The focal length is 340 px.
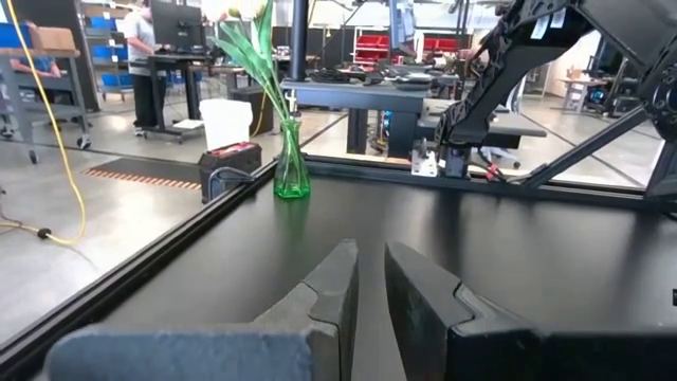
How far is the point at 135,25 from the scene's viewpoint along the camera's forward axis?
330.6cm

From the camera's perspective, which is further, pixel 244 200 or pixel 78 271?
pixel 78 271

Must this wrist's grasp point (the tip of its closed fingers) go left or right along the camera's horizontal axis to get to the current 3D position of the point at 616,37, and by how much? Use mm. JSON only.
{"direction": "right", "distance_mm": 215}

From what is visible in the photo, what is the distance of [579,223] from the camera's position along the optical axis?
21.34 inches

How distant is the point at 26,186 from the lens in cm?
258.6

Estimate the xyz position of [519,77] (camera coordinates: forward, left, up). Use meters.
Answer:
(0.454, -0.238, 0.155)

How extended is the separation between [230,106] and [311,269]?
9.218ft

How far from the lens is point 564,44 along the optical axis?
0.380m

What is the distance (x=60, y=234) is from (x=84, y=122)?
2257mm

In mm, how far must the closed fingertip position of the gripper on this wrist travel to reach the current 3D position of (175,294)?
313

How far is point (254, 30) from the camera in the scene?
1.573 feet

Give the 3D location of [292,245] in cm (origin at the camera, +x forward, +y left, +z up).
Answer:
(44.9, 6.4, -6.7)

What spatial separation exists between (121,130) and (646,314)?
498.9cm

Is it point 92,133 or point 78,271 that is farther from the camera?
point 92,133

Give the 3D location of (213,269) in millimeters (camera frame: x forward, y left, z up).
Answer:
(393, 148, -87)

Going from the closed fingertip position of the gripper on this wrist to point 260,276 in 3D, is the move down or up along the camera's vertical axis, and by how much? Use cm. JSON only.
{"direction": "down", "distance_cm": 7.4}

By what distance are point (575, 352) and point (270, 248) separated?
0.424 m

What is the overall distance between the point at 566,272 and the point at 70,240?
239.0cm

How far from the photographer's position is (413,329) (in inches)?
2.93

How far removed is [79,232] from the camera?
203.2 cm

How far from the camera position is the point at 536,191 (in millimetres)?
632

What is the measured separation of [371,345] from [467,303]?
0.852 ft

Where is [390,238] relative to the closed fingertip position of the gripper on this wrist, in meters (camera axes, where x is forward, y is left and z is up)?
(0.364, -0.058, -0.043)

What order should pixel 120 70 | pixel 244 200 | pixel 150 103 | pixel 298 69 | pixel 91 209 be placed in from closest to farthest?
pixel 244 200 < pixel 298 69 < pixel 91 209 < pixel 150 103 < pixel 120 70

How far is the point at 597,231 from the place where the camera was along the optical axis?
522 mm

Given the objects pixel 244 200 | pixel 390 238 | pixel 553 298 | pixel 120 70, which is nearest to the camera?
pixel 553 298

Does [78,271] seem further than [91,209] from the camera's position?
No
